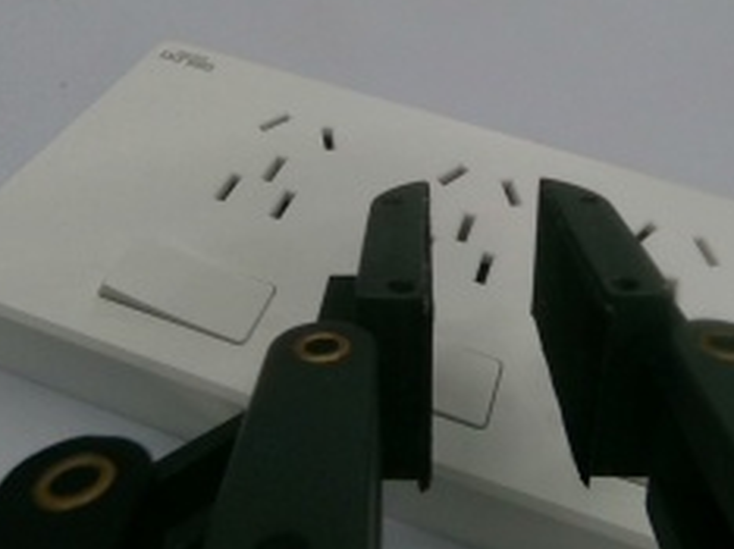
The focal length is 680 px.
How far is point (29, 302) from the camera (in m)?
0.121
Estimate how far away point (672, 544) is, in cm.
7.0
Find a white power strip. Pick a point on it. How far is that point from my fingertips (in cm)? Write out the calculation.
Where the fingertips would meet: at (472, 246), depth ≈ 11.4 cm
White power strip: at (148, 255), depth ≈ 12.9 cm
Forward = object depth - fingertip depth = 12.9 - 11.4 = 1.5 cm
Right of the fingertips ≈ -6.0 cm
Down from the fingertips ≈ 0.3 cm
Distance = √(forward² + right² + down²) = √(1.5² + (-6.0)² + 0.3²) = 6.2 cm
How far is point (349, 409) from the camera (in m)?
0.062
